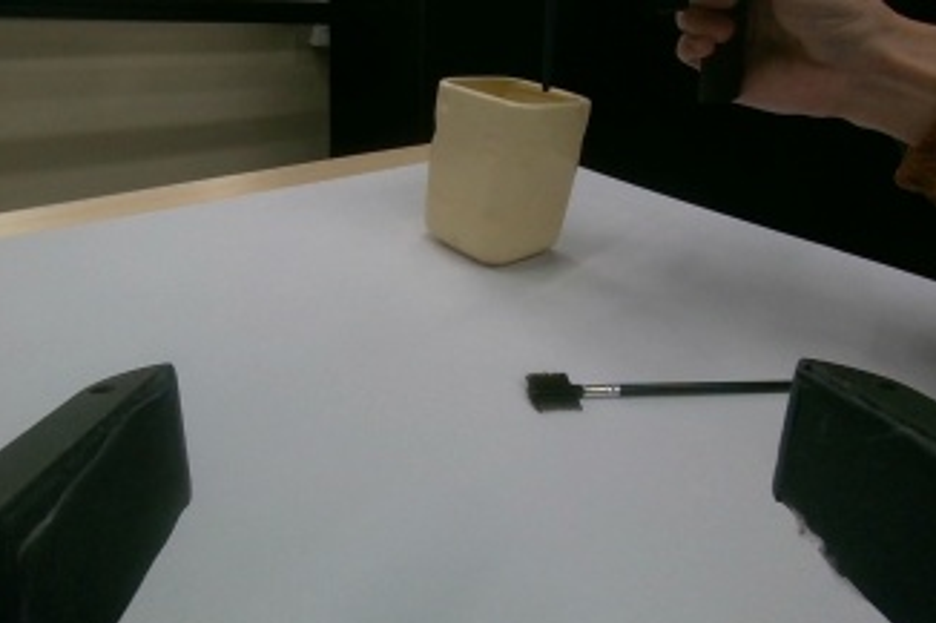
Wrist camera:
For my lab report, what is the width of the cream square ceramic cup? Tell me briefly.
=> Maybe 96 millimeters.
